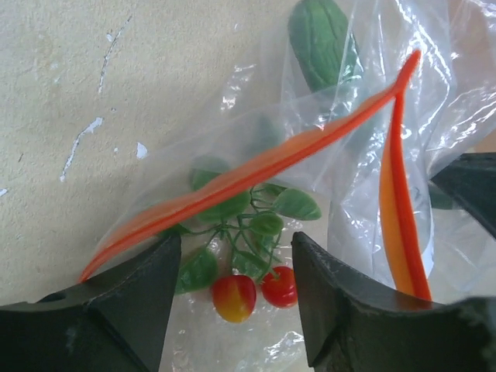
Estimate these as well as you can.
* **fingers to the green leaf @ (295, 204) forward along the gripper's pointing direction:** 3 centimeters
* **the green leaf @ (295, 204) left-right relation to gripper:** right
